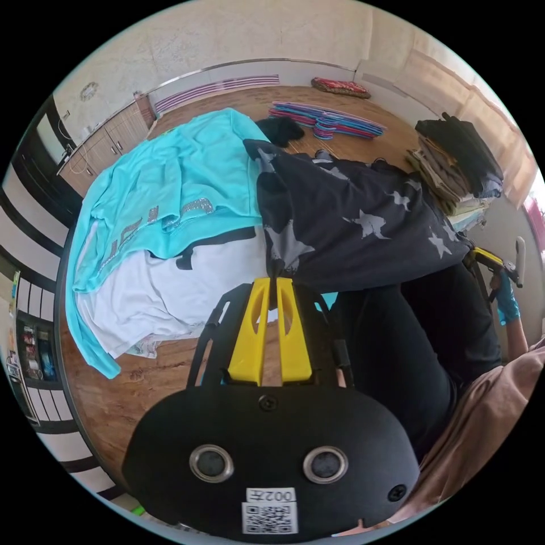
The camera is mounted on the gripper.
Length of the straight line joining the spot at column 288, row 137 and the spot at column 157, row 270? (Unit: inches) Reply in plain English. Just about 20.8 in.
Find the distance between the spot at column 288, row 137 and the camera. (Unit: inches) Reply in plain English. Roughly 15.7 in from the viewpoint.
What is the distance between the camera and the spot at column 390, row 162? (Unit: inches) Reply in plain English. Estimated at 16.2 in.
